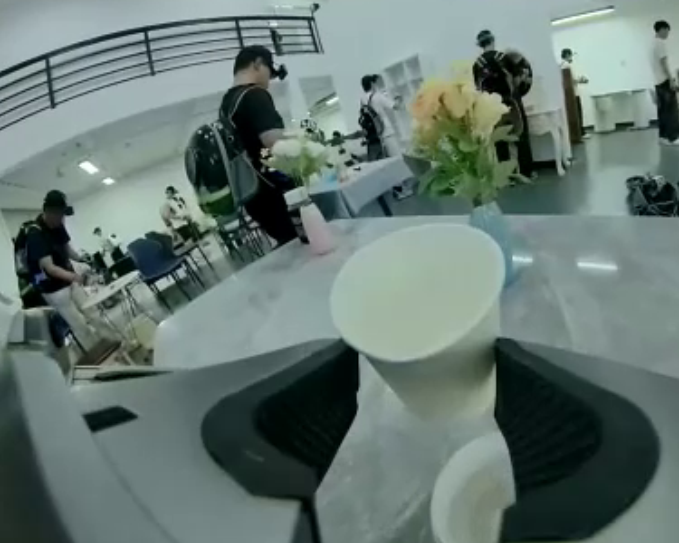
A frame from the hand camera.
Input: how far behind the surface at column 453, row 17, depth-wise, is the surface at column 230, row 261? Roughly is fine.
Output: 6 feet
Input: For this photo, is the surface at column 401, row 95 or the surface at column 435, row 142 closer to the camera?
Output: The surface at column 435, row 142
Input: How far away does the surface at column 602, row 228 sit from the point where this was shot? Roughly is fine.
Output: 1 foot
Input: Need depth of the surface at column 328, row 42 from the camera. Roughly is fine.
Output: 12 feet
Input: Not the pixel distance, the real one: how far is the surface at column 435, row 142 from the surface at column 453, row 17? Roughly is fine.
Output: 12 feet
